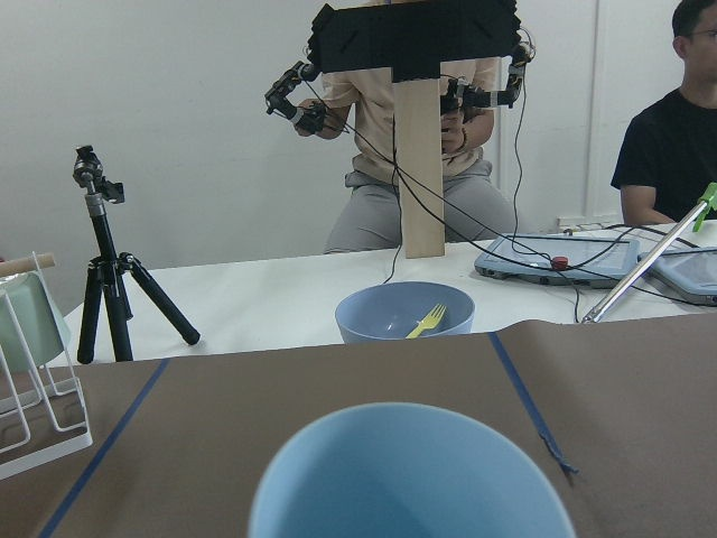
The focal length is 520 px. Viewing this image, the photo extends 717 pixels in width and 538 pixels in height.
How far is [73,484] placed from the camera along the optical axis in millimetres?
441

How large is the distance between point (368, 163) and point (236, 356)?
106.2cm

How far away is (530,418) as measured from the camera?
469 millimetres

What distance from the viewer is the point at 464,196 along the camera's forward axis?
1.479 metres

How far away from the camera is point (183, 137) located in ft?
7.596

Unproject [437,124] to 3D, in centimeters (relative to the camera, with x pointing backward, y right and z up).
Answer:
(-111.9, 16.8, 31.5)

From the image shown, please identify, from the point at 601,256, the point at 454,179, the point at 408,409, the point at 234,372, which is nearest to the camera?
the point at 408,409

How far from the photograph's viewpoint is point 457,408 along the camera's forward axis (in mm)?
492

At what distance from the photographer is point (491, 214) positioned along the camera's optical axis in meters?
1.436

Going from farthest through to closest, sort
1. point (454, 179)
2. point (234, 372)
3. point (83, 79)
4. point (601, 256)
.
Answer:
point (83, 79), point (454, 179), point (601, 256), point (234, 372)

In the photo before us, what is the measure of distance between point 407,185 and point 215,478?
2.757 ft

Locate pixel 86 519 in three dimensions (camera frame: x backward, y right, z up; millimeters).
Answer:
(-403, -212, -193)

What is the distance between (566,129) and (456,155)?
109.8cm

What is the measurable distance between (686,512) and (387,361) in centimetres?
30.8

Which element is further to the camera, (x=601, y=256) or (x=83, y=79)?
(x=83, y=79)

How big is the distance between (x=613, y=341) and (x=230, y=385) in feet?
1.401

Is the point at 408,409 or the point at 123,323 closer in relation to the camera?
the point at 408,409

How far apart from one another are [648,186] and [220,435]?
150.1cm

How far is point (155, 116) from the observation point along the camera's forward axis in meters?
2.278

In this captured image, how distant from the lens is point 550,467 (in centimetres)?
41.0

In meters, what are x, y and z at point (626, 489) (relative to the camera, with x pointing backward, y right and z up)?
(-0.383, 0.198, -0.160)

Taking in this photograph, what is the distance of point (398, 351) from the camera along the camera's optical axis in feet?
1.989

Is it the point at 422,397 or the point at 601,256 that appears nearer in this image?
the point at 422,397
